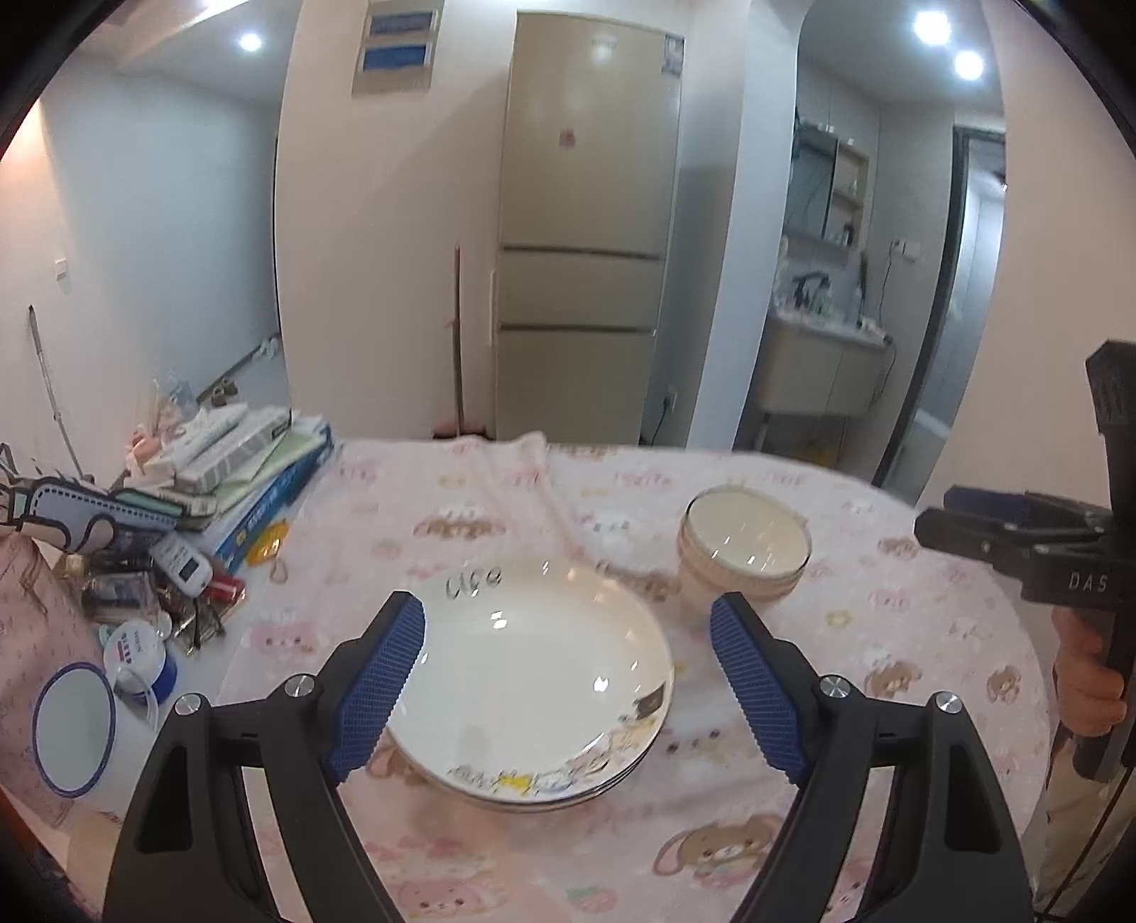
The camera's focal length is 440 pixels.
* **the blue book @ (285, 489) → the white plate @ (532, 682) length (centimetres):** 37.5
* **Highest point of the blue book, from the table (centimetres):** 2.9
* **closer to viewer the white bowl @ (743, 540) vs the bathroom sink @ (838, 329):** white bowl
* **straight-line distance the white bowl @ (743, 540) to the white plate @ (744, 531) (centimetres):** 1.0
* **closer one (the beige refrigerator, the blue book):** blue book
